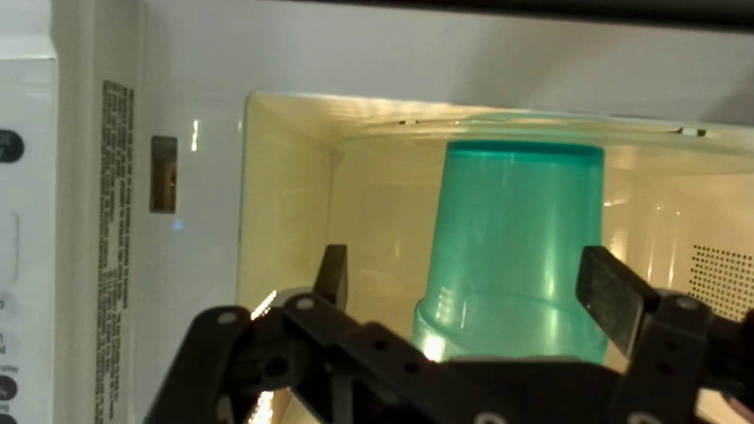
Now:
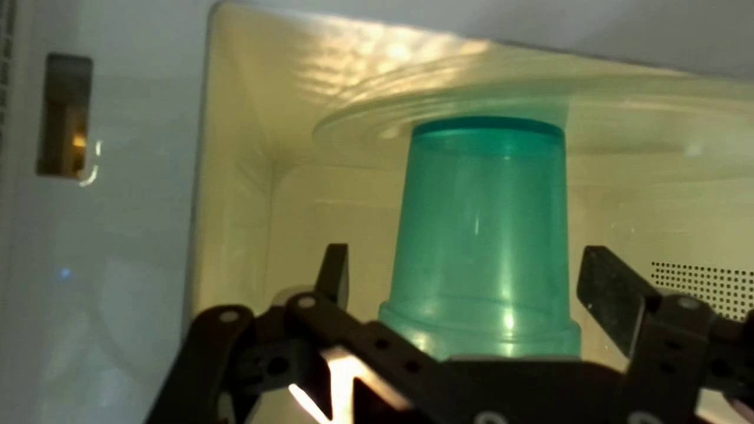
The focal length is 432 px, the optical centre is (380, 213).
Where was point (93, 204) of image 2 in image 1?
[181, 228]
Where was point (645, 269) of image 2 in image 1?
[695, 252]
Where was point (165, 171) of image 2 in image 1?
[221, 206]
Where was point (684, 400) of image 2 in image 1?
on the gripper
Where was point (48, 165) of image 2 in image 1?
[155, 205]
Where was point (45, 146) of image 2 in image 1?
[153, 193]
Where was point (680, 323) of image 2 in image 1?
on the gripper
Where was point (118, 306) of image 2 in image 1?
[198, 290]
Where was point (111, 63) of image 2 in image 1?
[187, 139]
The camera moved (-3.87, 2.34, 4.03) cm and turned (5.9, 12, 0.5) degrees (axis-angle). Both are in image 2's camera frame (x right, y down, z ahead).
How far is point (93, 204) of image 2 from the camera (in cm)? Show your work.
Same point in image 1: (181, 228)
Lens distortion: small
With the camera's turn undone = (181, 228) rotated by (-5.9, -12, -0.5) degrees = (55, 281)
Shift in y = 281 - 204 = 77 px
Pixels from centre = 281 - 213 = 68 px
Depth = (focal length * move down - pixels from centre * move ahead) / shift = (432 * 2.34 - 68 * 4.03) / 77 = (1010.88 - 274.04) / 77 = 736.84 / 77 = 9.6 cm
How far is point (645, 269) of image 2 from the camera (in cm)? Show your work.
Same point in image 1: (695, 252)
Lens distortion: small
With the camera's turn undone = (695, 252) rotated by (-5.9, -12, -0.5) degrees = (577, 288)
Shift in x = 577 - 645 = -68 px
Pixels from centre = 577 - 380 = 197 px
Depth = (focal length * move right - pixels from centre * move ahead) / shift = (432 * (-3.87) - 197 * 4.03) / (-68) = (-1671.84 - 793.91) / (-68) = -2465.75 / (-68) = 36.3 cm
